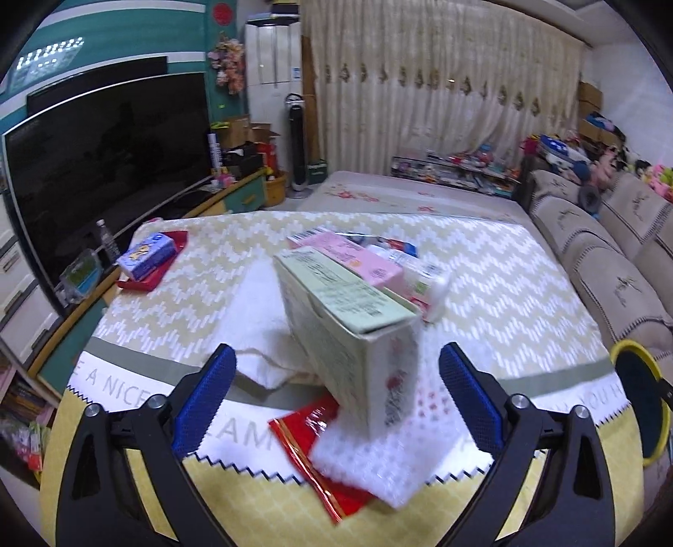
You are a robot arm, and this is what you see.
From the viewpoint of this photo, the spot at pixel (198, 114) is 136 cm away.
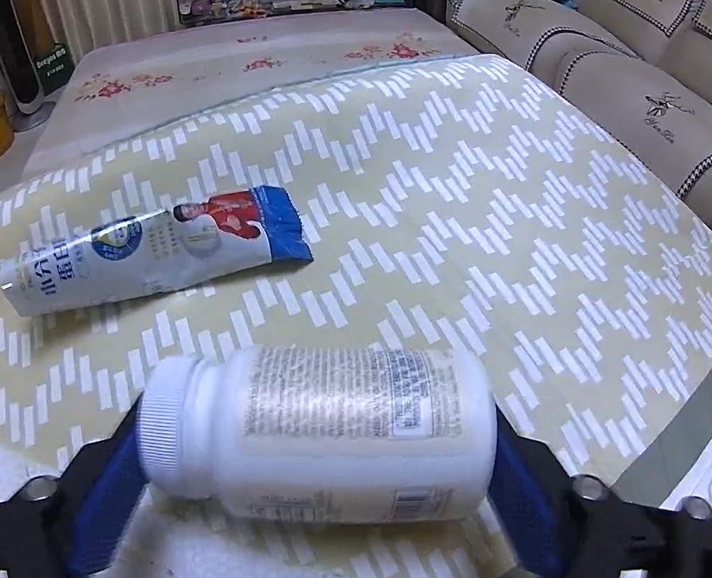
From the viewpoint of this photo, the spot at pixel (592, 344) is 16 cm away.
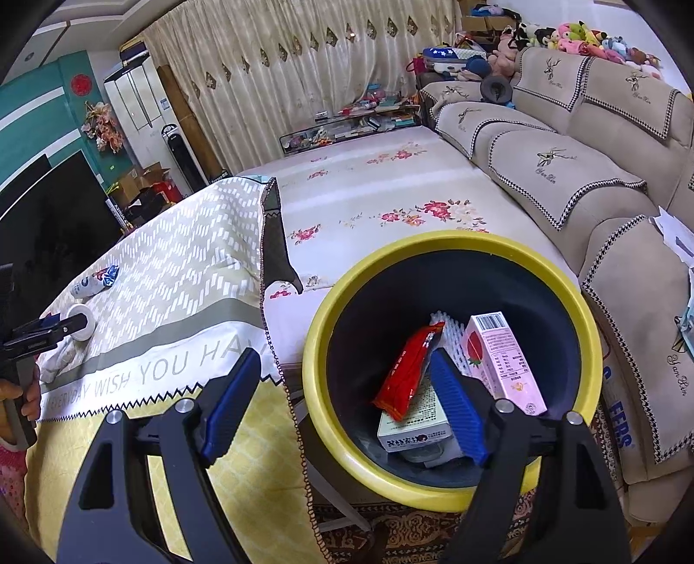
From the viewpoint of this photo, the spot at pixel (318, 104) is 222 cm away.
